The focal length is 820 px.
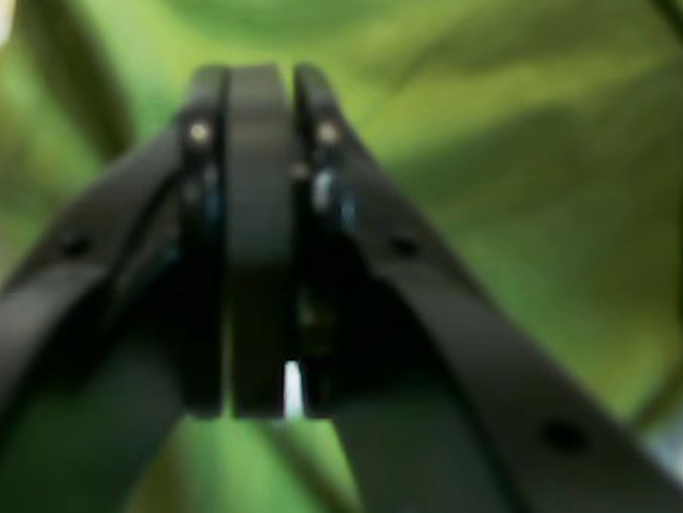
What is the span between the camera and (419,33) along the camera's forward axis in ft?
0.683

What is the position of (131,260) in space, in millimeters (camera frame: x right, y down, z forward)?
(-23, 0, 87)

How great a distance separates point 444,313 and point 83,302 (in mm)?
35

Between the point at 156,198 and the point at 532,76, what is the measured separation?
0.148 meters

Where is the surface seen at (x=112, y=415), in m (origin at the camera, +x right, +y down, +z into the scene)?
(-0.025, 0.017, 0.089)

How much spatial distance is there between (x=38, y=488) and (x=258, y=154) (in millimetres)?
45

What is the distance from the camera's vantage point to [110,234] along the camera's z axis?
89 millimetres

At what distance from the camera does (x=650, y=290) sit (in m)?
0.247

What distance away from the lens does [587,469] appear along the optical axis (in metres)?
0.066

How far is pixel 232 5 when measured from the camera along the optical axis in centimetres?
19.1

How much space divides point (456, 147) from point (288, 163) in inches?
4.68

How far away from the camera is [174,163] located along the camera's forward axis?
3.95 inches

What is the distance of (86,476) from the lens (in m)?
0.084

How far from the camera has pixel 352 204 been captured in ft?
0.312

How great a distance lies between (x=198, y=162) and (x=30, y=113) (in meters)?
0.089

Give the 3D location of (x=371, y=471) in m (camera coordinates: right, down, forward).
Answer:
(0.003, 0.024, 0.097)

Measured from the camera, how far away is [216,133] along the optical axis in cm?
10.3
